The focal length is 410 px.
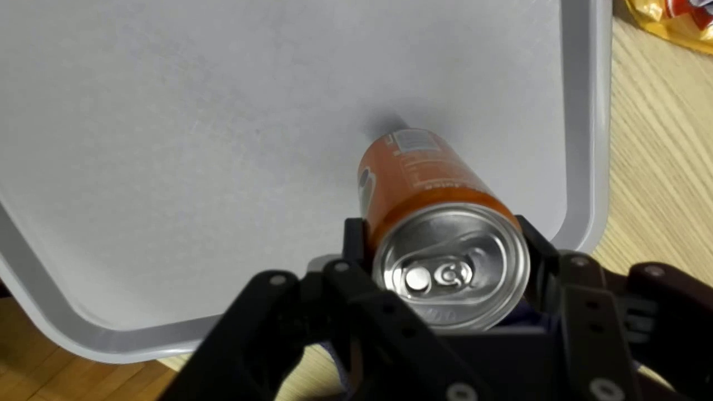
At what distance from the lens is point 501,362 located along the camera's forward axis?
0.084 m

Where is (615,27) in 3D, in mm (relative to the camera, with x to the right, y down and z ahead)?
(146, -96, 232)

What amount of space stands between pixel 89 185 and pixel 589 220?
33.3 cm

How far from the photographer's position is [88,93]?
0.811ft

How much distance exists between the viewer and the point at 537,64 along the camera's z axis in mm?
238

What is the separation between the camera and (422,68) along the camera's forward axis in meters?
0.239

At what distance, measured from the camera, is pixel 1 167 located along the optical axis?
0.881ft

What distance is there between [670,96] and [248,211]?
0.277 metres

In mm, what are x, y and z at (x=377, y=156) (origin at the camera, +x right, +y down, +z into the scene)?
(9, -19, 197)

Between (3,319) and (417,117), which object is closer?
(417,117)

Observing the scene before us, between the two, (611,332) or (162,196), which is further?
(162,196)

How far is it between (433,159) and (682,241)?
0.238 m

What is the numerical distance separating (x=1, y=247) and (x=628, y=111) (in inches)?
16.64

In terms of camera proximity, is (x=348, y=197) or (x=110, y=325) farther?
(x=110, y=325)

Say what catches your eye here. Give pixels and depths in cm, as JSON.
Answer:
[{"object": "can", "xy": [420, 166], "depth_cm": 16.4}]

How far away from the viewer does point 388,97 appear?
0.247m

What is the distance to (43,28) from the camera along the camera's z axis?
0.762 feet

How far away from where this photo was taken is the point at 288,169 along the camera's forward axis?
10.50 inches
